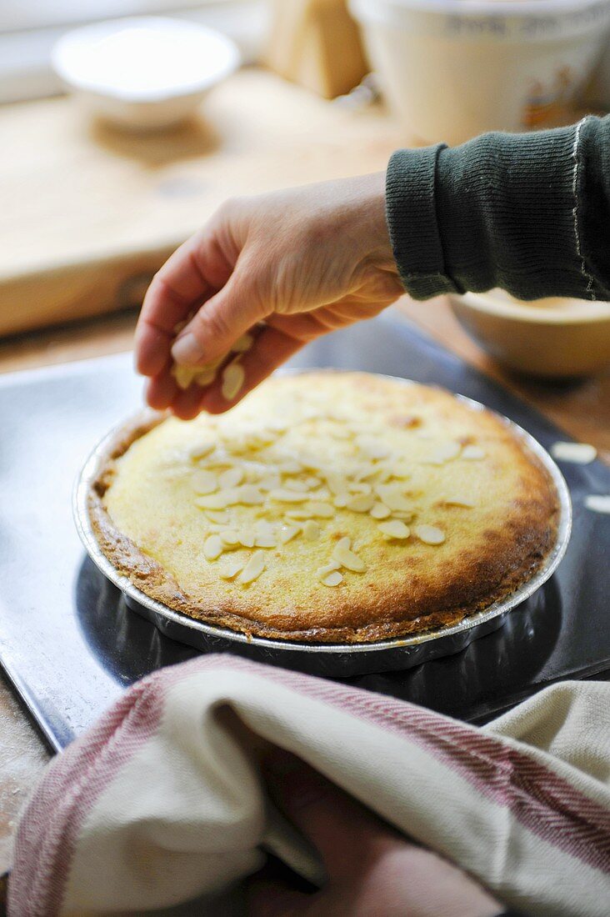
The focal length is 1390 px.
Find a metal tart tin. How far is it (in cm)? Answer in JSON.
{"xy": [327, 653], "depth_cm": 63.0}
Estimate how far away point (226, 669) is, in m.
0.571
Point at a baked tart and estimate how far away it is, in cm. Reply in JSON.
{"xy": [327, 511], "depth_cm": 70.1}
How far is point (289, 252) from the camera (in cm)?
69.6
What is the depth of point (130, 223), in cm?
98.4
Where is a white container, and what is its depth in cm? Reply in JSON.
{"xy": [143, 67], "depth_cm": 114.1}
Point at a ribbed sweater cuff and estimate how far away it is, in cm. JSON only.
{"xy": [511, 213], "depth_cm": 66.6}
